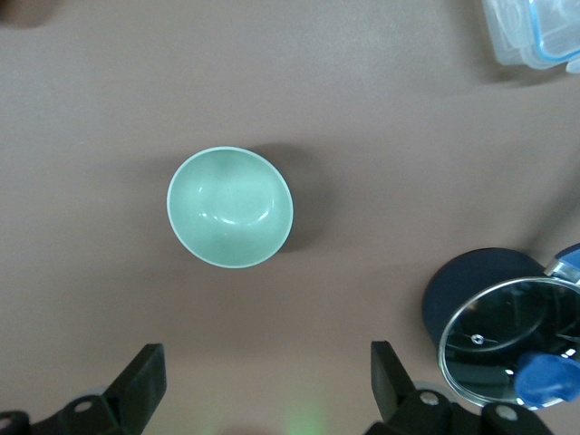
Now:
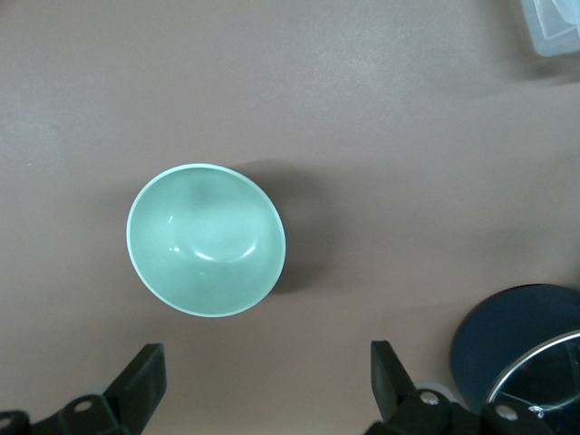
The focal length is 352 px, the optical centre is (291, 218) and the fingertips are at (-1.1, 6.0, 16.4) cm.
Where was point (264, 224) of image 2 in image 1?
[275, 196]
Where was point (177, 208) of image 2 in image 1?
[205, 182]
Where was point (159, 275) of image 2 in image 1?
[190, 235]
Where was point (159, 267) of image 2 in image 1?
[191, 228]
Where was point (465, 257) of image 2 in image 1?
[436, 225]
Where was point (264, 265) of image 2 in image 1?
[274, 228]
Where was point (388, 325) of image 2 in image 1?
[372, 280]
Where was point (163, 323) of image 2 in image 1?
[190, 274]
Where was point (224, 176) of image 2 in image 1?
[244, 156]
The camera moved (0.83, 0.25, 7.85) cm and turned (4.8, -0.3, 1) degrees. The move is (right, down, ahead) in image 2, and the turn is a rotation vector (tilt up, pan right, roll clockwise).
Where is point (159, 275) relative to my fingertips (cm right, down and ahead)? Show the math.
Match in image 1: (190, 235)
Lens distortion: small
With the camera's turn undone = (190, 235) rotated by (-4.8, 0.3, -1) degrees = (192, 266)
Shift in x = 192 − 159 = 33 px
Pixels from centre = 192 − 291 = -99 px
Depth = (focal length × move right − pixels from centre × move ahead) / shift = (352 × 0.83 − (-99) × 7.85) / 33 = (292.16 − (-777.15)) / 33 = 1069.31 / 33 = 32.4 cm
Right of the camera ≈ -12.3 cm
Down from the camera ≈ 5.3 cm
Offset = (right, down, depth) − fingertips = (-12.3, 5.3, 32.4) − (-1.1, 6.0, 16.4) = (-11.2, -0.7, 16.0) cm
If I closed now, would that point be between the fingertips? no
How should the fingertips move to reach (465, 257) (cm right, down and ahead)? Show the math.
Match in image 1: (436, 225)
Lens distortion: small
With the camera's turn undone = (436, 225) rotated by (-4.8, 0.3, -1) degrees = (439, 252)
Shift in x = 439 − 465 = -26 px
Pixels from centre = 439 − 291 = 148 px
Depth = (focal length × move right − pixels from centre × move ahead) / shift = (352 × 0.83 − 148 × 7.85) / (-26) = (292.16 − 1161.8) / (-26) = -869.64 / (-26) = 33.4 cm
Right of the camera = (x − centre x) × depth / focal length = (465 − 291) × 33.4 / 352 = 16.5 cm
Down from the camera = (y − centre y) × depth / focal length = (257 − 218) × 33.4 / 352 = 3.7 cm
Offset = (right, down, depth) − fingertips = (16.5, 3.7, 33.4) − (-1.1, 6.0, 16.4) = (17.6, -2.3, 17.0) cm
If I closed now, would that point be between the fingertips? no
